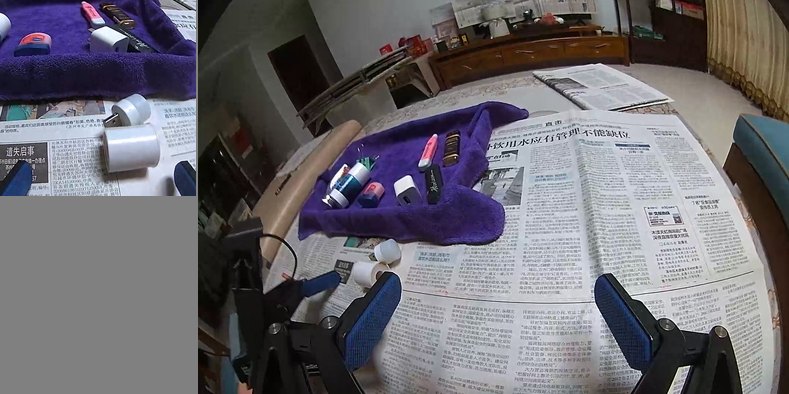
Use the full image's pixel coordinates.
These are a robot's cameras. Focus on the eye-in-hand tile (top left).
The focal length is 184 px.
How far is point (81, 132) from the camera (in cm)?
13.2
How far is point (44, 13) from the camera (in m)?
0.237
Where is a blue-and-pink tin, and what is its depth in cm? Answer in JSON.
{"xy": [34, 44], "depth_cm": 15.5}
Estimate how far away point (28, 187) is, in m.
0.101
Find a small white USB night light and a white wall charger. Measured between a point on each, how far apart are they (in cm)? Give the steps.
Small white USB night light: at (129, 110), depth ≈ 12.2 cm
White wall charger: at (108, 40), depth ≈ 15.5 cm
Offset across the image ≈ 6.4 cm
Depth offset = 15.5 − 12.2 = 3.3 cm
Straight-line distance = √(offset across the image² + depth offset²) = √(6.4² + 3.3²) = 7.2 cm
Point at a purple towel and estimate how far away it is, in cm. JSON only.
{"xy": [59, 72], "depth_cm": 12.9}
